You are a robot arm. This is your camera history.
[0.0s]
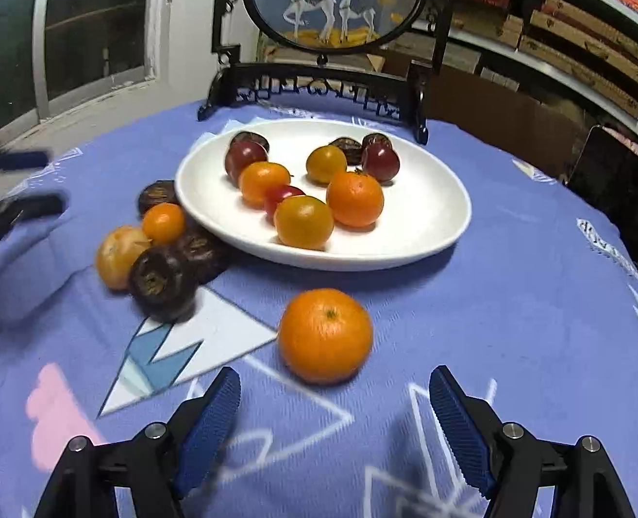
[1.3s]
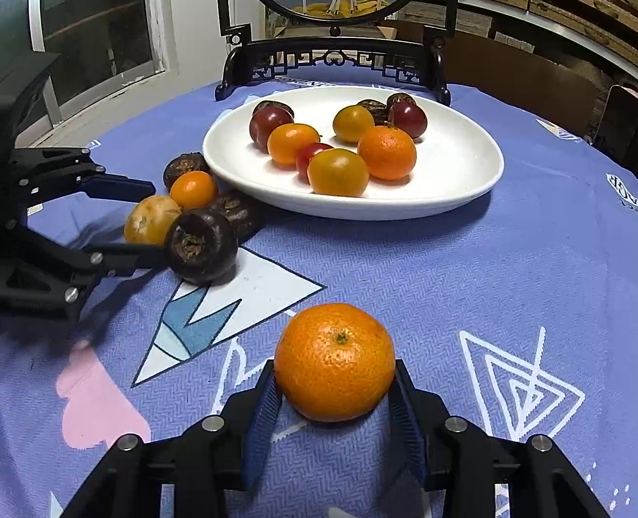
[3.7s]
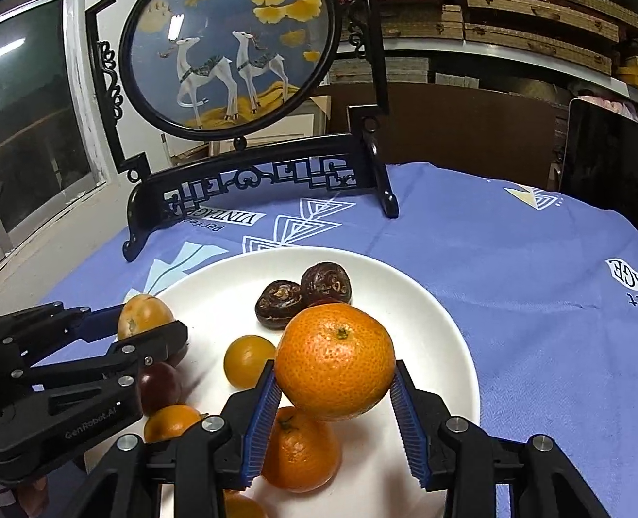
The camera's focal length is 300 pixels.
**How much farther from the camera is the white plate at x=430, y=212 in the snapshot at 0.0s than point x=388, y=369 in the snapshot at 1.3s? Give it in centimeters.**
15.1

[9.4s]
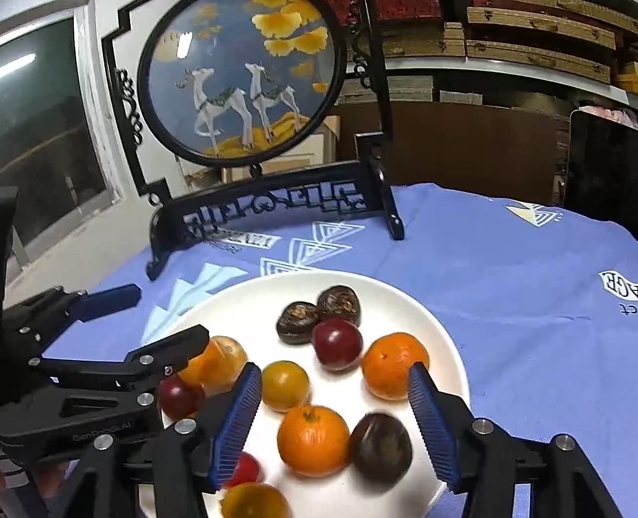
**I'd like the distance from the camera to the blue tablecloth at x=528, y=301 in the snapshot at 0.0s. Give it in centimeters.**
19.5

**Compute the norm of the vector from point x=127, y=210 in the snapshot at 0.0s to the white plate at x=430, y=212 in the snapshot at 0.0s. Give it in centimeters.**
27.6

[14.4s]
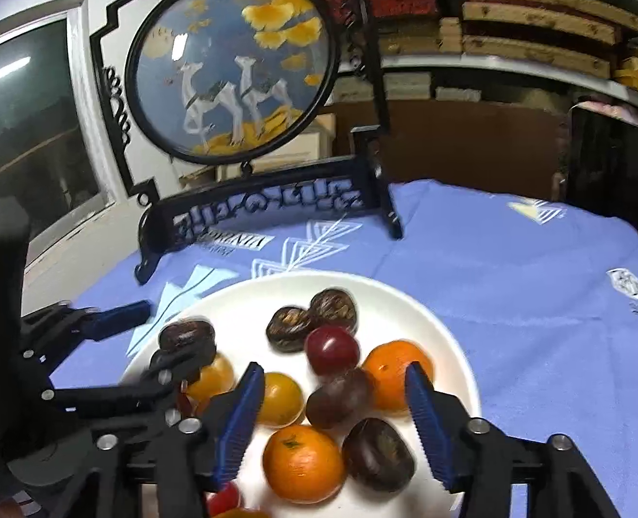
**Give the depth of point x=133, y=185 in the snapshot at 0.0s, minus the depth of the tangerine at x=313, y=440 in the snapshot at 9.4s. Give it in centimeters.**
13.5

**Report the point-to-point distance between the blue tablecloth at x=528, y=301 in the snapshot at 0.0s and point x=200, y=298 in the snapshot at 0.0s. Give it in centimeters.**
24.1

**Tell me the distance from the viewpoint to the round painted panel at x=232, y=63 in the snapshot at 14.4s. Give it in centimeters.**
31.9

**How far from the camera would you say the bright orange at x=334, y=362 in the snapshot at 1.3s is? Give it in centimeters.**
9.2

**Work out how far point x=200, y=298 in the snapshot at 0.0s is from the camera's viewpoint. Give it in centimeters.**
17.3

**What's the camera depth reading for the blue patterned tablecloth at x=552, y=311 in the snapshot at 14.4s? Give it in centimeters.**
20.6

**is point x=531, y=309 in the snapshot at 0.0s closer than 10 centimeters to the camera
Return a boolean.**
false

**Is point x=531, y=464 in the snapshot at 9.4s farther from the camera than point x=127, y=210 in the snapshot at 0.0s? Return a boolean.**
false

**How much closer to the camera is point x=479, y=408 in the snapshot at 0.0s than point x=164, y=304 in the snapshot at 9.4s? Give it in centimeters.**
27.1

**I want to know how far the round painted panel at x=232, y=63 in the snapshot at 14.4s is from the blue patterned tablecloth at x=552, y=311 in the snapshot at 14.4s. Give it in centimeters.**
45.6

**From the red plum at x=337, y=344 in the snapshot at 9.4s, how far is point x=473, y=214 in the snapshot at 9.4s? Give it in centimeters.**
33.4

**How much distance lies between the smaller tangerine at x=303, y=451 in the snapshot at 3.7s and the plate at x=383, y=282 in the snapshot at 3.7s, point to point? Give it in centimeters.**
13.5

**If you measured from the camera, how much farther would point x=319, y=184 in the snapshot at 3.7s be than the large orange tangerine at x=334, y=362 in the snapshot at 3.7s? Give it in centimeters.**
32.5

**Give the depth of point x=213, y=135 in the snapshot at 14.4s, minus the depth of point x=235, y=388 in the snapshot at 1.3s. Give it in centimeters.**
24.9

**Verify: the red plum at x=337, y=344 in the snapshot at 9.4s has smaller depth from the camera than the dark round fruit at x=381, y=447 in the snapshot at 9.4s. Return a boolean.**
false

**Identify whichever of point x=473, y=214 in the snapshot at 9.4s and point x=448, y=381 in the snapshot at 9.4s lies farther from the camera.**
point x=473, y=214 in the snapshot at 9.4s

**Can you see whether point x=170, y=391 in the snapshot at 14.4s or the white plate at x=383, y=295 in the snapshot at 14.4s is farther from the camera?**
white plate at x=383, y=295 in the snapshot at 14.4s

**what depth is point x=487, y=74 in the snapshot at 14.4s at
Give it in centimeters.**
76.7

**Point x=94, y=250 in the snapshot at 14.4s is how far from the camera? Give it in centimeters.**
101.4

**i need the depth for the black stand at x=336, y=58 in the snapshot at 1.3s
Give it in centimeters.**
44.1

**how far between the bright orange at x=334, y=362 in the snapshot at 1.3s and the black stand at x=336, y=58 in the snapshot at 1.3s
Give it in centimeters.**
52.2

